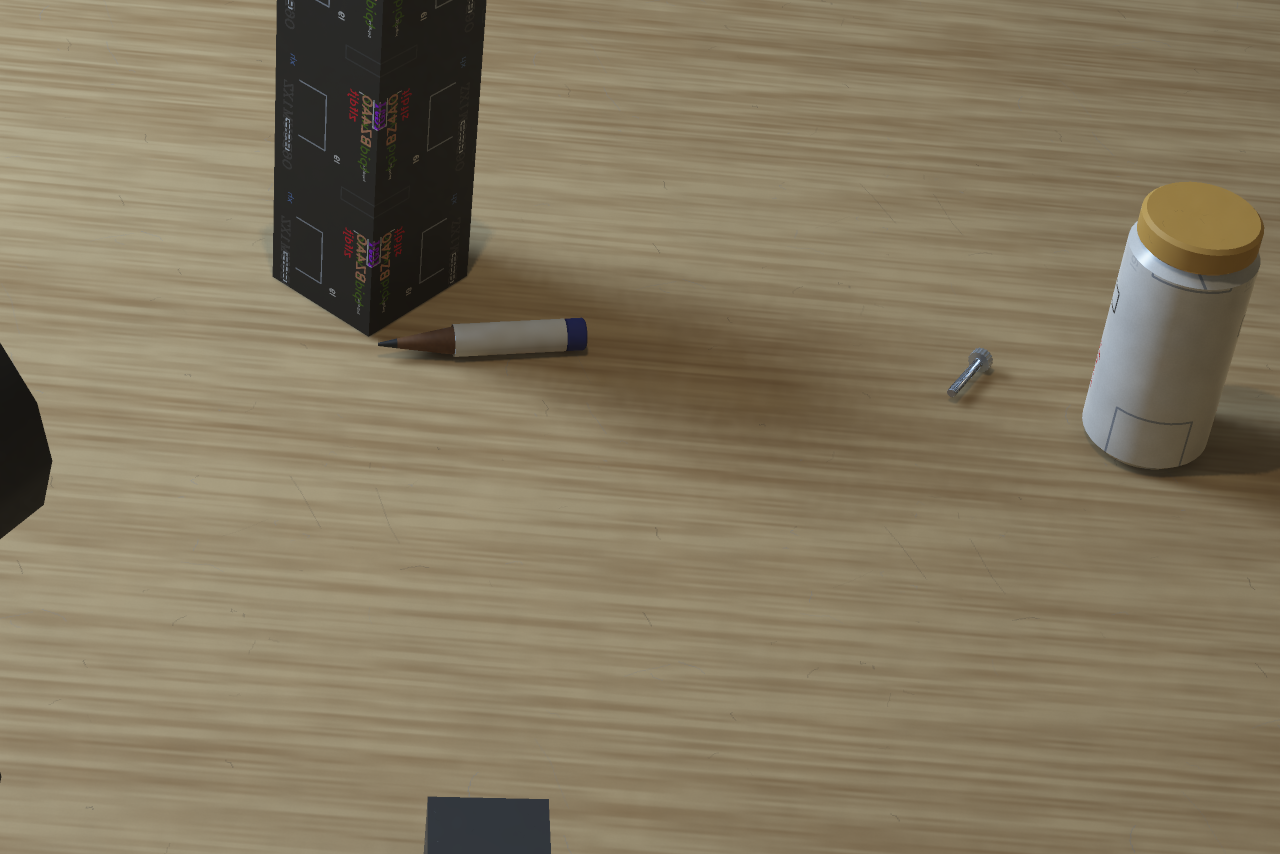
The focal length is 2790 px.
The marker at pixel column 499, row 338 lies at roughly 1.39 m from the camera.
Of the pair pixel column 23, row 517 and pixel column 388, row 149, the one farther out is pixel column 388, row 149.
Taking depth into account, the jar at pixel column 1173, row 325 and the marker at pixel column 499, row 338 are 0.33 m apart.
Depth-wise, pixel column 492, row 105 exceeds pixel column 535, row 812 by 0.46 m.
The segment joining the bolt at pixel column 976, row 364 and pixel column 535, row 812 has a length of 0.42 m.
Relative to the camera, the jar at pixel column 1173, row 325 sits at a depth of 1.32 m.
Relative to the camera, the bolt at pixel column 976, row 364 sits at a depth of 1.42 m.
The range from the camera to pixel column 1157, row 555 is 1.34 m.
